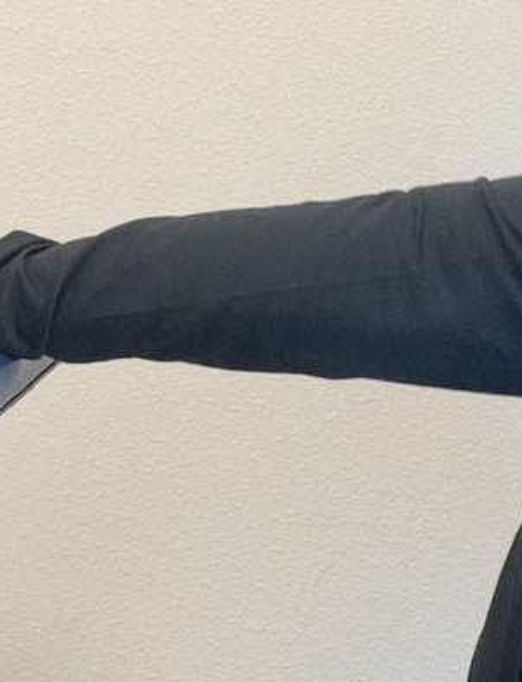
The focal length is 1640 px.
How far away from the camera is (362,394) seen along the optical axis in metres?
1.58

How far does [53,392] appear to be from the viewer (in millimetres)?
1576

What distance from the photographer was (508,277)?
30.8 inches

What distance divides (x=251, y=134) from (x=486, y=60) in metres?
0.23

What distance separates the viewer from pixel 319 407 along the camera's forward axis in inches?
62.2

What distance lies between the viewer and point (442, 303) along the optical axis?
78 cm

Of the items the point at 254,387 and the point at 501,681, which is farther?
the point at 254,387

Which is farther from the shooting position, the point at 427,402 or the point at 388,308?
the point at 427,402

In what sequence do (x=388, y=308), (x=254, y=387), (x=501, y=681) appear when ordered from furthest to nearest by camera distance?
1. (x=254, y=387)
2. (x=501, y=681)
3. (x=388, y=308)

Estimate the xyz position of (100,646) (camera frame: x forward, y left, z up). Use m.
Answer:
(1.58, 0.16, -0.30)

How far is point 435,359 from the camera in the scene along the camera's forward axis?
80 cm

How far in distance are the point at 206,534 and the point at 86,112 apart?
41 centimetres

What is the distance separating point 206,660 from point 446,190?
2.84ft

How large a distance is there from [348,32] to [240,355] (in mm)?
821

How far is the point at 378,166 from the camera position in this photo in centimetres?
158

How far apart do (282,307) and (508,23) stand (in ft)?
2.84

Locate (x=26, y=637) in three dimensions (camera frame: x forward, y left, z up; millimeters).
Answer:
(1578, 228, -288)

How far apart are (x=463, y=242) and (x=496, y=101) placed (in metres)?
0.82

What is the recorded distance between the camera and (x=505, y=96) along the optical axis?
5.20 feet

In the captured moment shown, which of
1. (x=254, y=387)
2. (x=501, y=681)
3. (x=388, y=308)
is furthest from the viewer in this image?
(x=254, y=387)

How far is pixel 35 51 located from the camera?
1569 millimetres

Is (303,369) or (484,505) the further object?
(484,505)

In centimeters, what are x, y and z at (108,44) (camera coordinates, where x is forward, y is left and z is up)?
(157, 14, 27)
